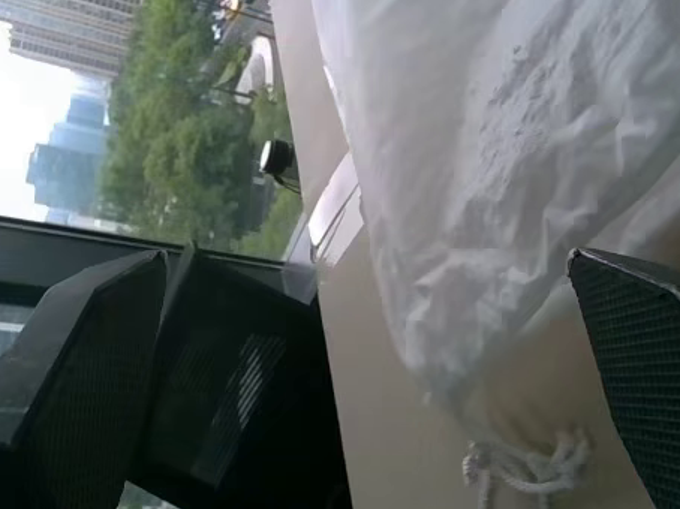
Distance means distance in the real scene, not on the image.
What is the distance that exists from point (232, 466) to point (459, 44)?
71.4cm

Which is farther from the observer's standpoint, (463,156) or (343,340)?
(343,340)

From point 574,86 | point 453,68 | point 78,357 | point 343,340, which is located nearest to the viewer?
point 78,357

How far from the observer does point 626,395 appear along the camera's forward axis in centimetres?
8.9

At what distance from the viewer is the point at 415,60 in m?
0.25

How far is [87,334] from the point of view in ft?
0.22

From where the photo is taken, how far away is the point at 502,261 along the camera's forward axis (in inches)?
7.14

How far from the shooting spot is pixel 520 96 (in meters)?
0.19

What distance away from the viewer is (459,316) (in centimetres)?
19.8

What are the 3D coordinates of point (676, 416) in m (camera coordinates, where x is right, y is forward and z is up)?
(0.042, 0.077, -0.020)

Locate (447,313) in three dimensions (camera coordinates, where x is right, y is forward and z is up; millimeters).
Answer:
(36, 204, -20)

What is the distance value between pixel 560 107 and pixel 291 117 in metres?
0.43

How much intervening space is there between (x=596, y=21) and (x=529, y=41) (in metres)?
0.03

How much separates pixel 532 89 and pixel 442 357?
0.307 feet

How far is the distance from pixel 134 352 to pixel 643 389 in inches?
2.80

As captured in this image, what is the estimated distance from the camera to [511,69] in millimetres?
196

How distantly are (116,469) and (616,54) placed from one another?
0.493 feet

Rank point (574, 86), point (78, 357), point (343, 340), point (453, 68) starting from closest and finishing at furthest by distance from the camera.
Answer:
point (78, 357)
point (574, 86)
point (453, 68)
point (343, 340)

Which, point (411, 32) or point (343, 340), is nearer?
point (411, 32)

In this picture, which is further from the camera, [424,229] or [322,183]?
[322,183]

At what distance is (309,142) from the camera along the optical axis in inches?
20.07

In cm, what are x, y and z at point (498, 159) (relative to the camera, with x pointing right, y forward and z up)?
(5.1, 19.1, 3.1)

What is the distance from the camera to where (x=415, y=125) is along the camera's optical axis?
23.9 cm
